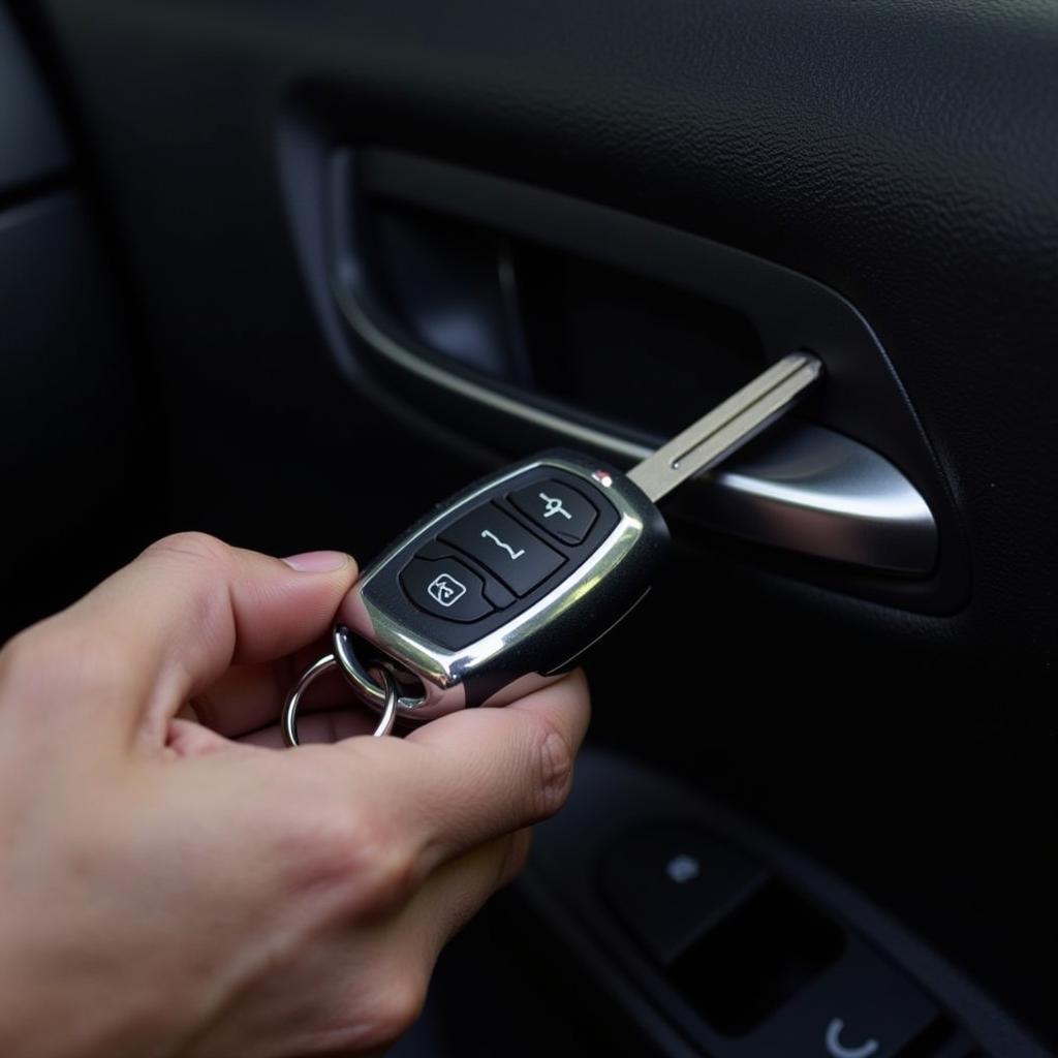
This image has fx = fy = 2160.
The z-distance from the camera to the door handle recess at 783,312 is 44.8 centimetres.
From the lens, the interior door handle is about 45.3 centimetres away.
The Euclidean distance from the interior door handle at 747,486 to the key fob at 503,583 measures 6.6 centimetres.
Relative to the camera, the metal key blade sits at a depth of 44.5 centimetres.
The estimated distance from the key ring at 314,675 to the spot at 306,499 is 17.2 centimetres.
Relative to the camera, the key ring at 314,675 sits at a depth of 42.5 centimetres.
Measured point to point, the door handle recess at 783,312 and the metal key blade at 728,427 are 2.7 centimetres apart.
